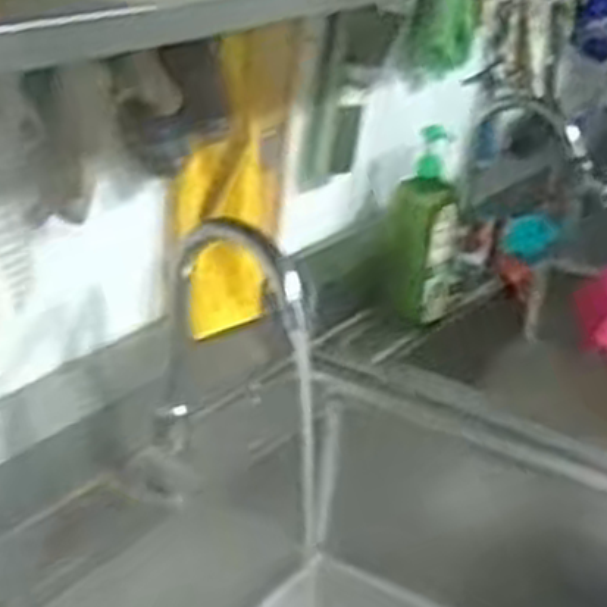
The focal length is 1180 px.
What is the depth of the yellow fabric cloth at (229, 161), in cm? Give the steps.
Endpoints: (247, 30), (207, 337)
Actual span ≈ 34.6 cm
Apparent span = √((247 - 207)² + (337 - 30)²) = 310 px
Distance from the camera = focal length · actual span / apparent span = 1180 · 34.6 / 310 = 131.7 cm
